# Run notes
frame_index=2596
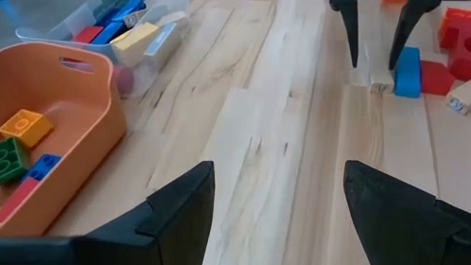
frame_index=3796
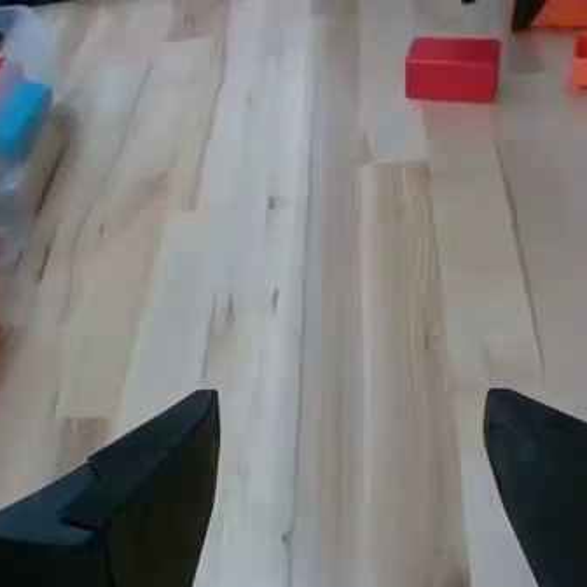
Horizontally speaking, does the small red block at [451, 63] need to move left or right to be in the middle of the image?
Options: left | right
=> left
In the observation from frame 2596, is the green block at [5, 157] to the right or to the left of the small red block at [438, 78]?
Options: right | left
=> left
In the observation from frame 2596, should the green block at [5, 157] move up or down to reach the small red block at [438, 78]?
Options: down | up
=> up
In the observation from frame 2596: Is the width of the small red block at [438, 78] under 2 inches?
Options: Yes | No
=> Yes
